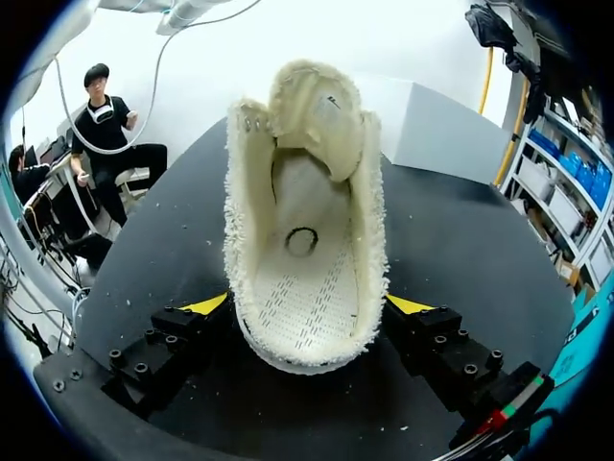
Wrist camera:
- Compute the depth of the surface at (236, 105) in camera coordinates. Answer in cm. Digits only.
= 9.2
- Compute the depth of the surface at (447, 294) in camera coordinates. Answer in cm. Digits only.
= 13.0
- Compute the depth of the surface at (350, 61) in camera coordinates. Answer in cm. Digits only.
= 102.7
- Compute the depth of the surface at (175, 103) in camera coordinates. Answer in cm. Digits only.
= 110.3
- Compute the depth of the surface at (232, 378) in camera coordinates. Answer in cm. Digits only.
= 8.3
- Compute the depth of the surface at (200, 238) in camera coordinates. Answer in cm. Digits only.
= 15.4
